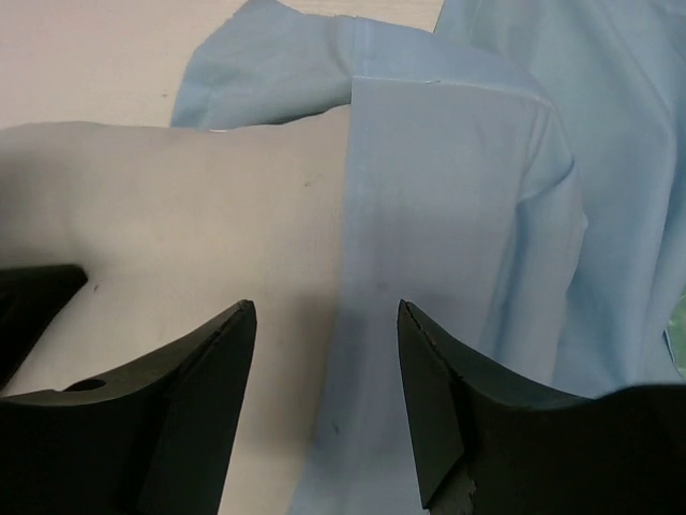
[request] Which one's closer to my fingers, the blue cloth @ (x=475, y=158) or the pillow @ (x=118, y=187)?
[reply] the blue cloth
